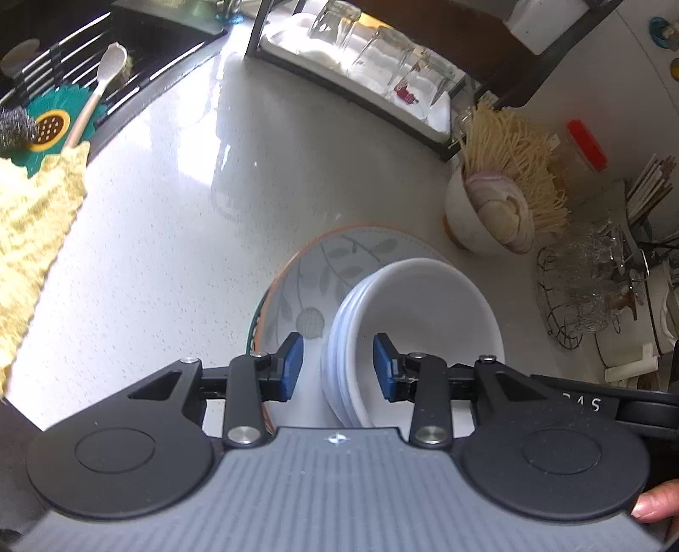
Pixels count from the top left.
Next, the distance between the point at x=68, y=272 and the spoon at x=106, y=81. Roughly is fine. Reply in plain English.
I'd say 30 centimetres.
Determine whether the point at x=338, y=206 is positioned at a distance of less than 60 centimetres from the camera. Reply YES or NO.
YES.
nearer the camera? the spoon at x=106, y=81 or the point at x=466, y=327
Reply in plain English.
the point at x=466, y=327
Report the depth value at the point at x=601, y=310. Roughly is fine. Reply in plain English.
Roughly 31 centimetres from the viewpoint.
